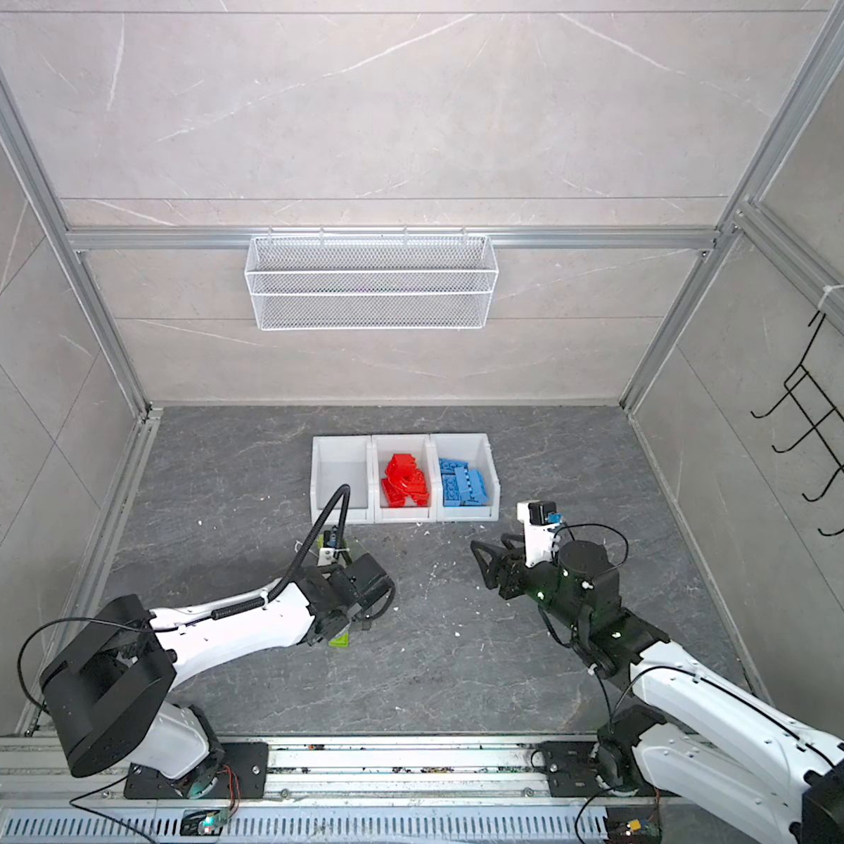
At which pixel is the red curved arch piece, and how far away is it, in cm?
(403, 480), 101.2 cm
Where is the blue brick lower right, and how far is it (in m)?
(464, 486), 1.013 m
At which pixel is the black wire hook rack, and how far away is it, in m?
(800, 386), 0.795 m
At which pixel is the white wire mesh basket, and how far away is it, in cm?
(291, 287), 90.3 cm
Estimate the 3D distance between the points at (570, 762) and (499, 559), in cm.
32.3
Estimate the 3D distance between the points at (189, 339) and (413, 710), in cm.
85.5
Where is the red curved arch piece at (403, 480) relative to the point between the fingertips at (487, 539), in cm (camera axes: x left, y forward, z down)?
12.1, 18.3, -8.6
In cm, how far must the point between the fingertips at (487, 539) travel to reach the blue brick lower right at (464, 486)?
19.7
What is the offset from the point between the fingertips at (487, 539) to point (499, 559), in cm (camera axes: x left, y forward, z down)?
0.6, -9.8, 1.1
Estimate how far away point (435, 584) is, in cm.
94.5
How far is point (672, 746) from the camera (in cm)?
60.9
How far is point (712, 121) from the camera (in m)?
0.812
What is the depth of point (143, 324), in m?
1.095
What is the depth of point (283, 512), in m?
1.048
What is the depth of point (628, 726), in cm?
66.8
